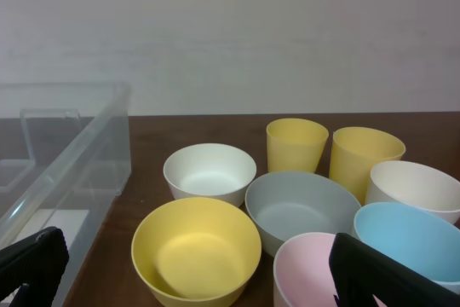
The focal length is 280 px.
**If we cropped this photo down to only its left half, would the white cup seen at x=405, y=182 still be in it?**
no

**Which image half, right or left, should the arm drop a lid in so it is on the other side from the light blue cup seen at x=402, y=230?**
left

